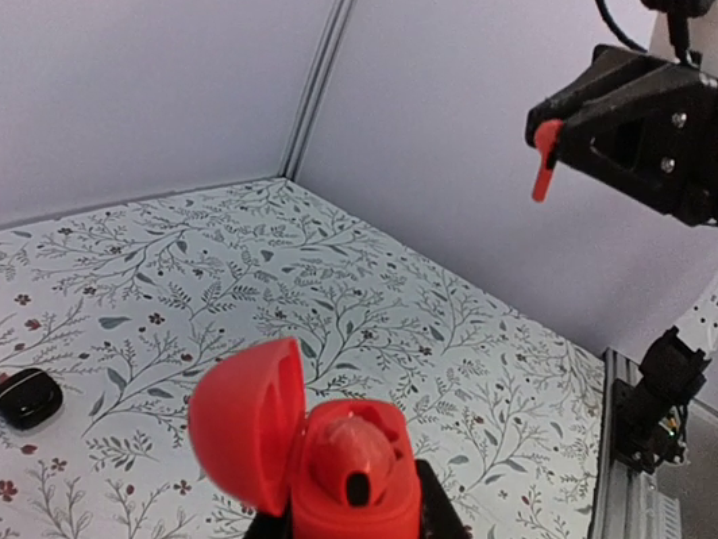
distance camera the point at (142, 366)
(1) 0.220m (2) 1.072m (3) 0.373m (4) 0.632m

(3) 0.373m

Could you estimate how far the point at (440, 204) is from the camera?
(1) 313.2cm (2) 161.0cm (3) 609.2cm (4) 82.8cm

(4) 82.8cm

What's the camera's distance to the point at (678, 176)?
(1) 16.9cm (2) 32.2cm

(1) 16.9cm

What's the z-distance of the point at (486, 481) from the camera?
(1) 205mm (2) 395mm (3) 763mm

(2) 395mm

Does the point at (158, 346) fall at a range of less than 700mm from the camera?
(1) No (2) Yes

(2) Yes

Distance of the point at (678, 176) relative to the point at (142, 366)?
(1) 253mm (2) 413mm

(2) 413mm

